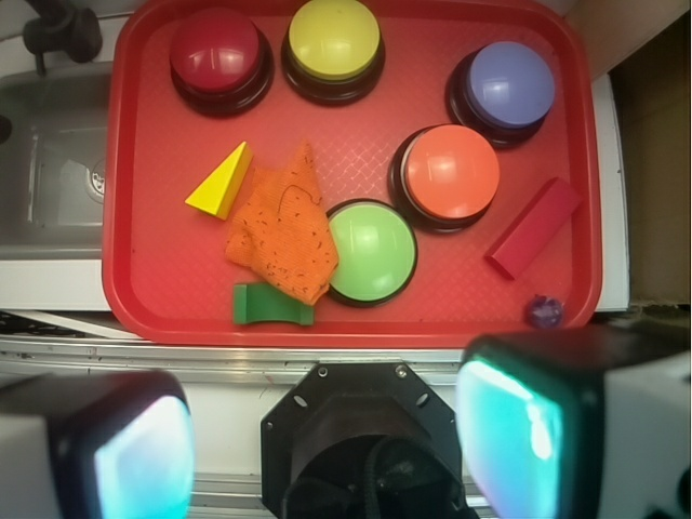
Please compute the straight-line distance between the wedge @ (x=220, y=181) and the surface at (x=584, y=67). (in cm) 33.7 cm or so.
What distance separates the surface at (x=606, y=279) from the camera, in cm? Roughly 31.6 cm from the viewpoint.
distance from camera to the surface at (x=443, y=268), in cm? The surface at (x=443, y=268) sits about 29.8 cm away.
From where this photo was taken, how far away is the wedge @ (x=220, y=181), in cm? Maybe 26.8 cm.
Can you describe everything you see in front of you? I'm looking down at a red tray holding several round, dome-topped buttons in different colours, along with a few coloured blocks, an orange cloth with dark marks and a small purple object. To the left of the tray there is a grey sink with a dark tap. My gripper's two fingers, with glowing bluish-green pads, are at the bottom of the view.
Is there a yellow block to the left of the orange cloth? Yes, there is.
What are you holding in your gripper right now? Nothing, it's empty.
